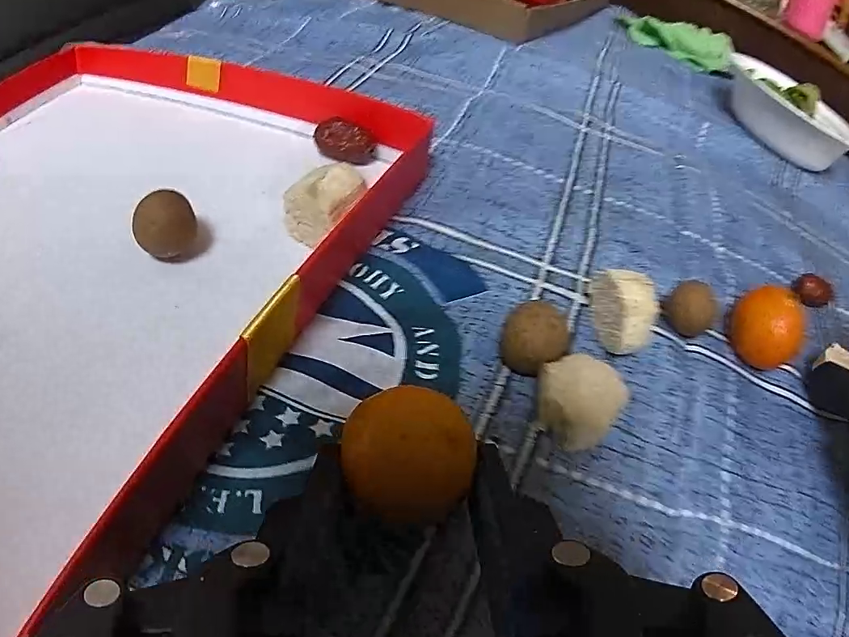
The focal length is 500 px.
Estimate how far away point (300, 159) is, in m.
0.215
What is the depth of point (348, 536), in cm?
12.1
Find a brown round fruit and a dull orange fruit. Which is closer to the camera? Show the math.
Brown round fruit: at (162, 225), depth ≈ 15.0 cm
Dull orange fruit: at (407, 456), depth ≈ 10.5 cm
Depths: 10.5 < 15.0
Closer to the camera: dull orange fruit
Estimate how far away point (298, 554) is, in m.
0.078
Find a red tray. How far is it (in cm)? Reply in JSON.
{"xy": [339, 108], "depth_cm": 21.8}
